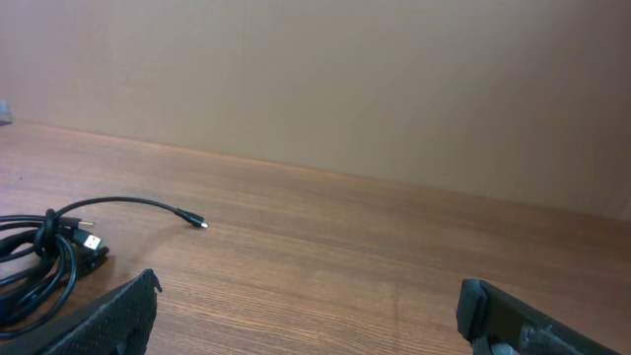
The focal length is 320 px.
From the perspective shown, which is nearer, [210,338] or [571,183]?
[210,338]

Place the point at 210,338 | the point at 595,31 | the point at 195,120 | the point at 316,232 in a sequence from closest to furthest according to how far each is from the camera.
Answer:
the point at 210,338
the point at 316,232
the point at 595,31
the point at 195,120

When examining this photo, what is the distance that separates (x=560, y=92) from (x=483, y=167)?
0.17m

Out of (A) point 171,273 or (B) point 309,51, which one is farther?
(B) point 309,51

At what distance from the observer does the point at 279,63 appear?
567mm

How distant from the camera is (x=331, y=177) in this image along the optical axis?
2.014 feet

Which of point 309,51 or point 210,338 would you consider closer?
point 210,338

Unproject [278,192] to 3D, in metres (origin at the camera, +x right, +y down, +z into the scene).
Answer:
(-0.056, 0.027, 0.533)

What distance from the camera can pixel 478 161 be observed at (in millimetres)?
589

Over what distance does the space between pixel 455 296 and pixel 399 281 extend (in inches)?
2.51

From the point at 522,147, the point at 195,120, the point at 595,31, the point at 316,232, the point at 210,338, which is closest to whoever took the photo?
the point at 210,338

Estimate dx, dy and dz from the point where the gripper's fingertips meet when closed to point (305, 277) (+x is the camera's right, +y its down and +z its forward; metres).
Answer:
(-0.008, 0.080, 0.268)

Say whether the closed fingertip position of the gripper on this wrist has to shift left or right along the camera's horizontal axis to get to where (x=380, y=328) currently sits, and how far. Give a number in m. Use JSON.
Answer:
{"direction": "right", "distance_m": 0.067}

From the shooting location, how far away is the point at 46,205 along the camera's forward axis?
0.43m

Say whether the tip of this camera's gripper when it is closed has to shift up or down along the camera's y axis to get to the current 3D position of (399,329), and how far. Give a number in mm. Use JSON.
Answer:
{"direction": "down", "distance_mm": 116}

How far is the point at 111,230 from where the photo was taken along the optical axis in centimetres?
39.6

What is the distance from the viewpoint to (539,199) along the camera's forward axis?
60.3 centimetres

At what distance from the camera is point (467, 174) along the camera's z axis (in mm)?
602

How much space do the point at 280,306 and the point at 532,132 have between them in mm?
521

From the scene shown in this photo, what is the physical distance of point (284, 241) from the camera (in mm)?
419

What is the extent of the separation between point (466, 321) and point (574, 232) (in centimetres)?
58.7

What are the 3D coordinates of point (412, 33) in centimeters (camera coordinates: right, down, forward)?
(16.3, -23.4, 51.7)

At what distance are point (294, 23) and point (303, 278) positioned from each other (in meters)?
0.41

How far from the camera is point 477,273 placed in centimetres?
40.4

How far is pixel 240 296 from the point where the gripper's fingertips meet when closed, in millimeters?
261

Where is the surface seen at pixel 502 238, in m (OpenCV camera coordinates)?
(0.291, 0.094, 0.486)

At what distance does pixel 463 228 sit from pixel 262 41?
45.6cm
